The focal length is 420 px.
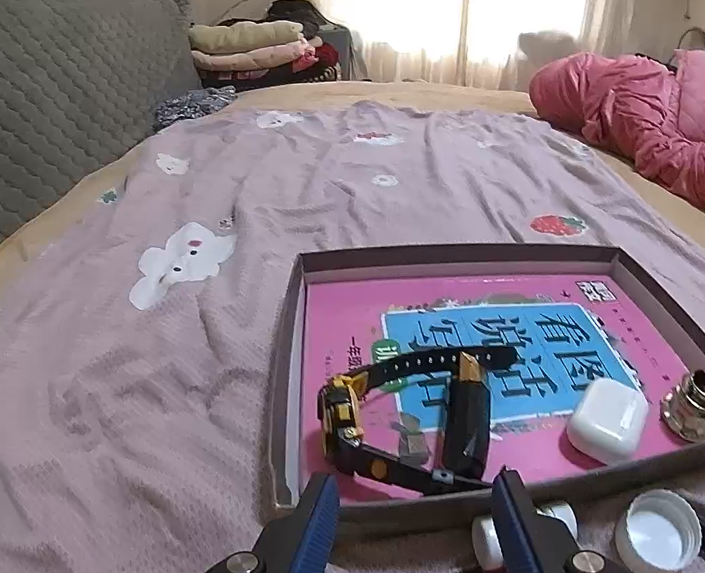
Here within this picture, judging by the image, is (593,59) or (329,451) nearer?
(329,451)

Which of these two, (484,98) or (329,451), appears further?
(484,98)

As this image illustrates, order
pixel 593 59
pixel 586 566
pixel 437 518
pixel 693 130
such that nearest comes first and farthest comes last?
pixel 586 566, pixel 437 518, pixel 693 130, pixel 593 59

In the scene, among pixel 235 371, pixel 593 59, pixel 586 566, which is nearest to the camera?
pixel 586 566

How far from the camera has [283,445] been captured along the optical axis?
0.646 ft

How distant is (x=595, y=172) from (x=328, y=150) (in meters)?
0.440

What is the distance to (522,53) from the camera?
2.453 metres

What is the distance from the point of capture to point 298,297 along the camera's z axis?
31.6 cm

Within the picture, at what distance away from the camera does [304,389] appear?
0.829 ft

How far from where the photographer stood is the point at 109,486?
0.637 feet

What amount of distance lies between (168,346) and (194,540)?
164 millimetres

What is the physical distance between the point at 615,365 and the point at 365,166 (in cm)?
45.6

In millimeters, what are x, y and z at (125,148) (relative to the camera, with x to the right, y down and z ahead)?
(-640, -413, 1016)

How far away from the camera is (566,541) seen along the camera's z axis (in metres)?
0.069

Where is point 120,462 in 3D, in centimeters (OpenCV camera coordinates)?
(-14.3, 9.5, 20.9)

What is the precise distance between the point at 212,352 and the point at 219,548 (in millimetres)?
152

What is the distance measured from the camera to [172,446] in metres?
0.224

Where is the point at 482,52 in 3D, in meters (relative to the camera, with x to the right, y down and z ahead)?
(0.781, -1.635, 2.444)

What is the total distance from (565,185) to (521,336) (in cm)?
40.3

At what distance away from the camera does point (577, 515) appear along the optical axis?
17.1 cm

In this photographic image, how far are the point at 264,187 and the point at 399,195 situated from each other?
182mm

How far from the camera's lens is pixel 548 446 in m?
0.202

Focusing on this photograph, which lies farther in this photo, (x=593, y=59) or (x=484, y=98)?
(x=484, y=98)
